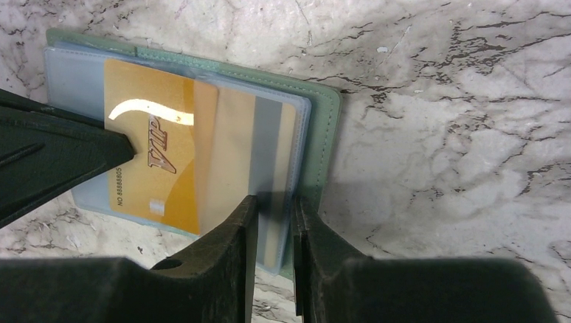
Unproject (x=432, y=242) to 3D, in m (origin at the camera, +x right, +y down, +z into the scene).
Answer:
(0.065, 0.036, 0.139)

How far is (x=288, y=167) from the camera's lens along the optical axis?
14.3 cm

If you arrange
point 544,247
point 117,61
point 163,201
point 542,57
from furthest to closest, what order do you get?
point 163,201, point 117,61, point 544,247, point 542,57

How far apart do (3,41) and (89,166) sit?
11.2cm

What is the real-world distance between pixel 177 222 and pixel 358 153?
106 millimetres

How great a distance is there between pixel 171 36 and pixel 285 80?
0.06 metres

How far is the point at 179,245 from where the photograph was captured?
7.93 inches

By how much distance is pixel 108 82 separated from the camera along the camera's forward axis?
0.15 meters

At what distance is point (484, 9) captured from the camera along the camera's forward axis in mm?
104

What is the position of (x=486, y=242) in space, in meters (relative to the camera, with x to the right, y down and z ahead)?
(0.084, 0.034, 0.130)

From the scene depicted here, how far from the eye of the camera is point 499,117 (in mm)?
113

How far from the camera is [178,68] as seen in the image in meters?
0.15

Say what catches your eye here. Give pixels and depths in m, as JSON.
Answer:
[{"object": "gold credit card", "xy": [153, 161], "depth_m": 0.164}, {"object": "paler card", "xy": [234, 147], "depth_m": 0.147}, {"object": "open card holder", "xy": [322, 139], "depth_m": 0.139}]

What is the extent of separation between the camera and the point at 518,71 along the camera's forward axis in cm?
10.6

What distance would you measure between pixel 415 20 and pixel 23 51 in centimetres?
21.5

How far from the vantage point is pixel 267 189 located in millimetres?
150

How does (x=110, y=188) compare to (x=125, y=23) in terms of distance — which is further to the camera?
(x=110, y=188)

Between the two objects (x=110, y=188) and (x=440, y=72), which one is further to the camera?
(x=110, y=188)
